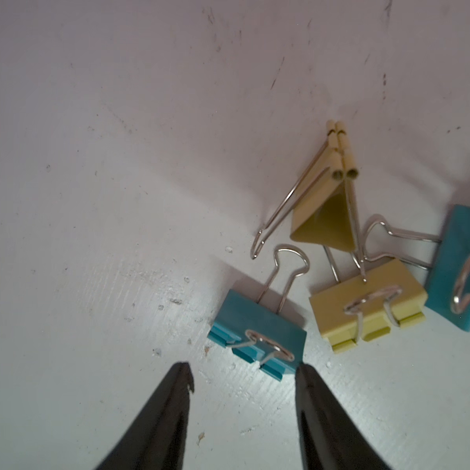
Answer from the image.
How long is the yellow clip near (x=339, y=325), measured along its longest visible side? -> I'd say 2.0 inches.
